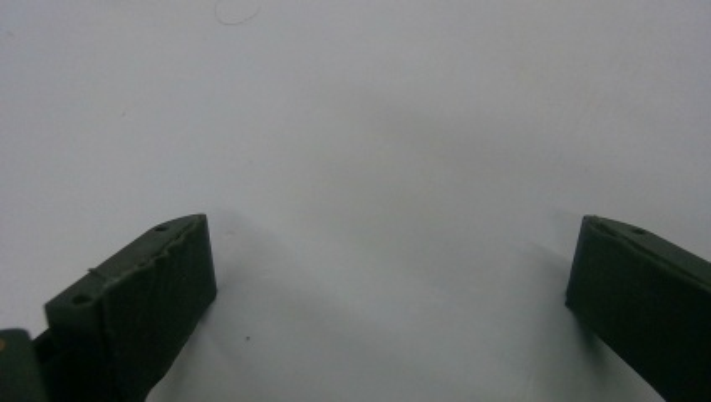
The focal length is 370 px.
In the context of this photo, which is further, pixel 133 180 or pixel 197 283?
pixel 133 180

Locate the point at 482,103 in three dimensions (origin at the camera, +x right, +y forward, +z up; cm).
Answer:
(5.4, 15.5, 4.2)

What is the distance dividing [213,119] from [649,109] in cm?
18.3

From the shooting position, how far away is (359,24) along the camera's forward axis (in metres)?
0.176

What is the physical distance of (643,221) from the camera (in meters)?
0.132

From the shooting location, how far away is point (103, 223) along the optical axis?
13.9 cm

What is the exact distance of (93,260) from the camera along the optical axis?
13.3 centimetres

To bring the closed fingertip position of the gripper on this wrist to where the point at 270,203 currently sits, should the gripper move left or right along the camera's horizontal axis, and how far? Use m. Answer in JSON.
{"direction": "left", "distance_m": 0.041}

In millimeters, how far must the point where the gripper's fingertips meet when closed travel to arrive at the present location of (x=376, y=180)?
33

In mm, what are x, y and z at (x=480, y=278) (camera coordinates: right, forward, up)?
(43, 125, -27)

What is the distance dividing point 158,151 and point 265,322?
8.5 cm

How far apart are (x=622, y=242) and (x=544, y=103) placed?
0.314 ft

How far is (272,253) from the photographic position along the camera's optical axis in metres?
0.132

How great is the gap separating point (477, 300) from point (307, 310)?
0.057 m

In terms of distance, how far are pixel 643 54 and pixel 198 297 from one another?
0.204 m

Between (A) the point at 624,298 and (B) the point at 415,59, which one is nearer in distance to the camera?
(A) the point at 624,298

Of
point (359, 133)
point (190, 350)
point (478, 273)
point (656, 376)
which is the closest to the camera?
point (656, 376)

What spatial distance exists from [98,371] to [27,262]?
0.352 ft

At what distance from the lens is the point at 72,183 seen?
0.147 m

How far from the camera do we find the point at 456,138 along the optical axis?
0.486 feet

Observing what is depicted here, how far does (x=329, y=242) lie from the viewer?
0.435ft

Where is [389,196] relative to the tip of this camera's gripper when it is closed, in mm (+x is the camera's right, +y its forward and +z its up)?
(4, 26, 8)

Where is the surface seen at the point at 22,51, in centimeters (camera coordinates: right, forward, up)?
(-16.2, 17.7, 7.3)

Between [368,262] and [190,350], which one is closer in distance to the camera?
[190,350]

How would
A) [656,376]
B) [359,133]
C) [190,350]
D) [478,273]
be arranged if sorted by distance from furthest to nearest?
1. [359,133]
2. [478,273]
3. [190,350]
4. [656,376]

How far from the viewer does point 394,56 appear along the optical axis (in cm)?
16.7

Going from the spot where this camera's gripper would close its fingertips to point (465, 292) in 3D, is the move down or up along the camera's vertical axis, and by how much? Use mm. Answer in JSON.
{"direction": "down", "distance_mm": 25}
